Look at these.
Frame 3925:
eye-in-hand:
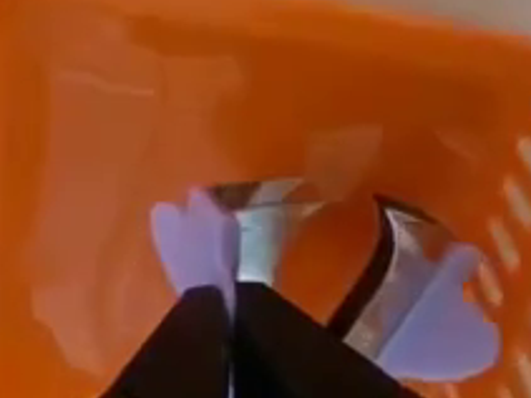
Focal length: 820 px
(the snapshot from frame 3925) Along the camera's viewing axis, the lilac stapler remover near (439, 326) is 13.7 cm out.
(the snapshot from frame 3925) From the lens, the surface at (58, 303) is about 16.9 cm away.
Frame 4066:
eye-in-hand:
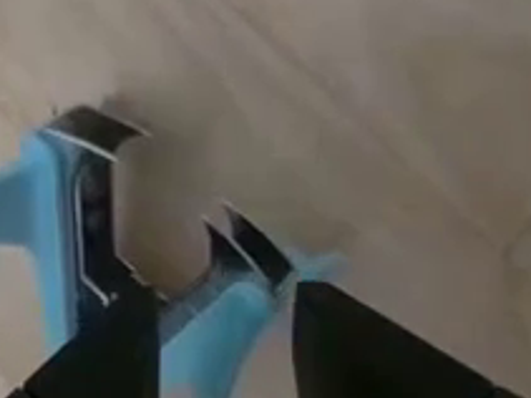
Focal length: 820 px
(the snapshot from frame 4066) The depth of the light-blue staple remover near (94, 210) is 13.5 cm.
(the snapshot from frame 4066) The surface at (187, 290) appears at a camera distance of 14.1 cm.
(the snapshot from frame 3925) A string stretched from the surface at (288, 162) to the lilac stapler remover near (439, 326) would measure 3.7 cm.
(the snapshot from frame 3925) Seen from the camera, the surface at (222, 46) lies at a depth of 13.7 cm.
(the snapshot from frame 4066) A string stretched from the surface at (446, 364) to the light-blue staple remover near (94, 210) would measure 7.0 cm.
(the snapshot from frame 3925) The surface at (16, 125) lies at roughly 15.0 cm from the camera.
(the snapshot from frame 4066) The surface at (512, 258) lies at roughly 12.2 cm from the camera.
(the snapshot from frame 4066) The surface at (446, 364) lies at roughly 8.4 cm from the camera.
